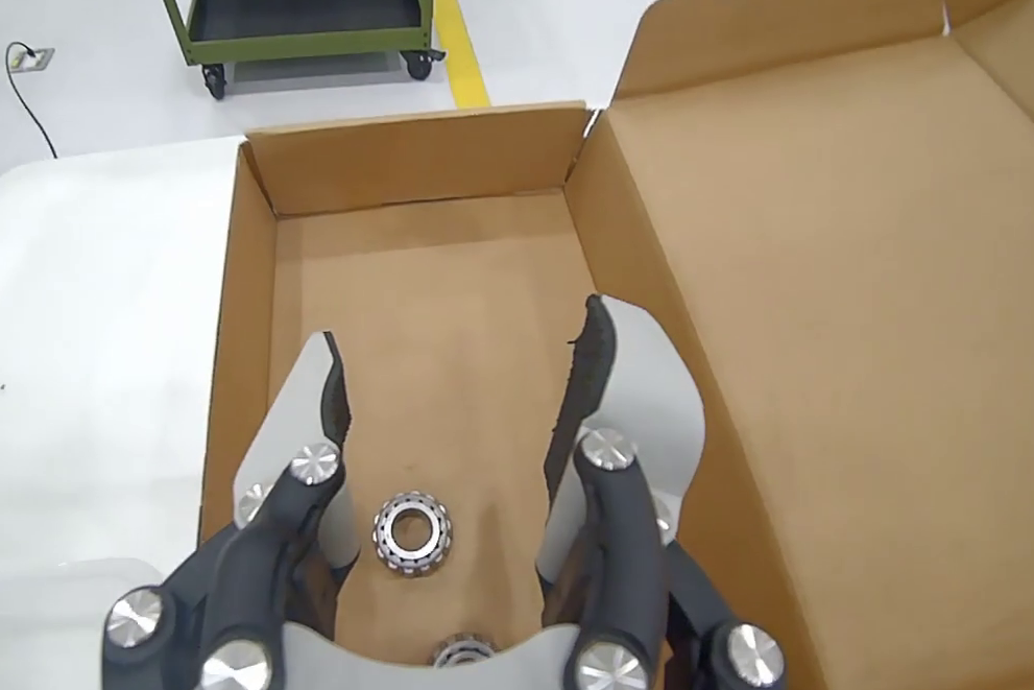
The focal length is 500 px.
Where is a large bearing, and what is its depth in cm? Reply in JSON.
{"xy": [409, 562], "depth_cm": 22.0}
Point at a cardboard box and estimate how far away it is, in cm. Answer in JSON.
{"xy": [896, 309], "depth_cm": 19.8}
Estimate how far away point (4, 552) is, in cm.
24.0
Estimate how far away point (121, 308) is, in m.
0.31
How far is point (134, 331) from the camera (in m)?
0.30
